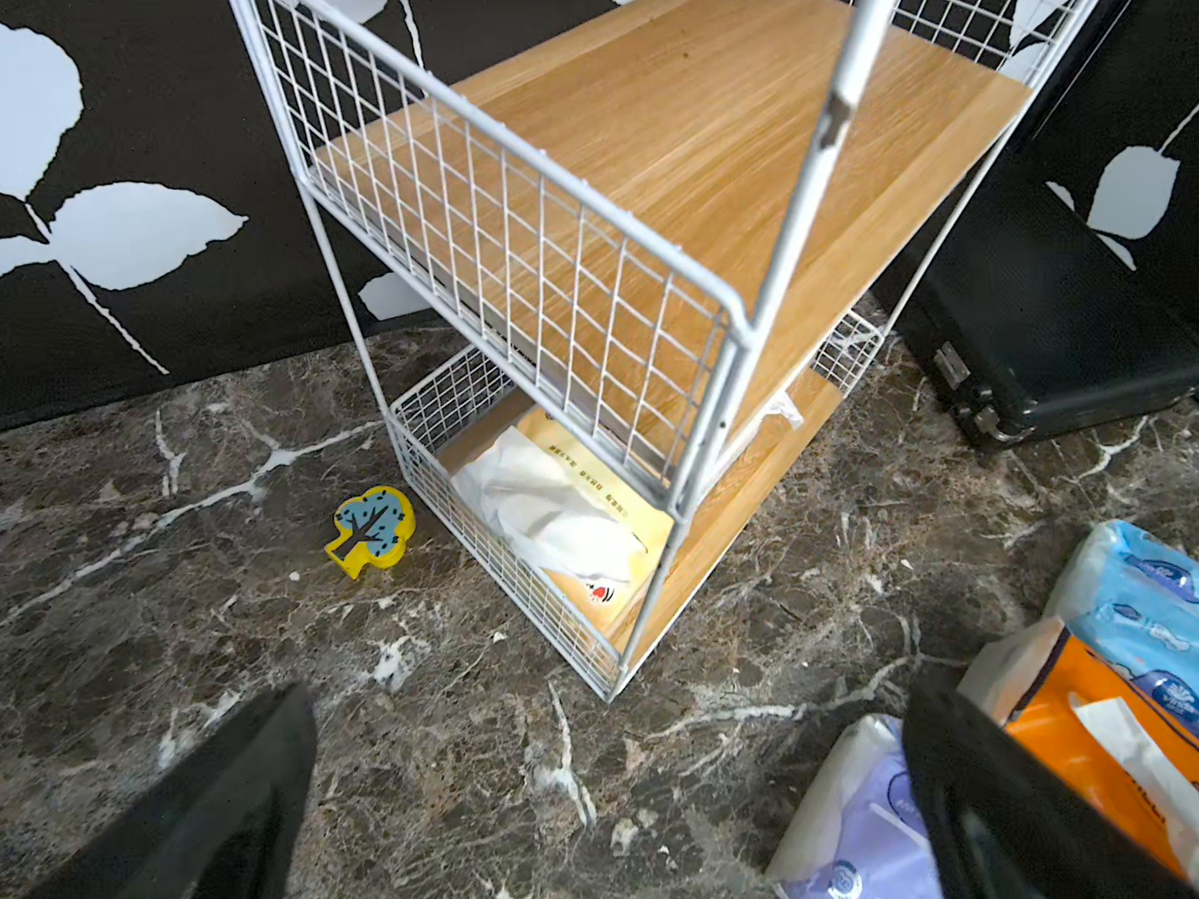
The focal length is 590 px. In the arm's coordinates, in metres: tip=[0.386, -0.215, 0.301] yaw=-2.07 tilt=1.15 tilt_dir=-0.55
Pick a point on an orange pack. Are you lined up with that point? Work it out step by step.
Orange pack: pixel (1033, 674)
Where the gripper would land if it went straight down: (562, 838)
Gap right in the image ≈ 0.250 m
Gap up in the image ≈ 0.066 m
Image right, in the arm's axes = (cos(yaw), sin(yaw)) = (cos(-2.07), sin(-2.07)) = (-0.479, -0.878)
Image up, in the arm's axes = (-sin(yaw), cos(yaw)) = (0.878, -0.479)
Move = gap right × image right + gap up × image up = 0.250 × (-0.479, -0.878) + 0.066 × (0.878, -0.479) = (-0.062, -0.251) m
Target = tip + move = (0.386, -0.215) + (-0.062, -0.251) = (0.324, -0.466) m
Distance to move = √((-0.062)² + (-0.251)²) = 0.259 m
Lined up (within 0.02 m)? 0.259 ≥ 0.02, so no
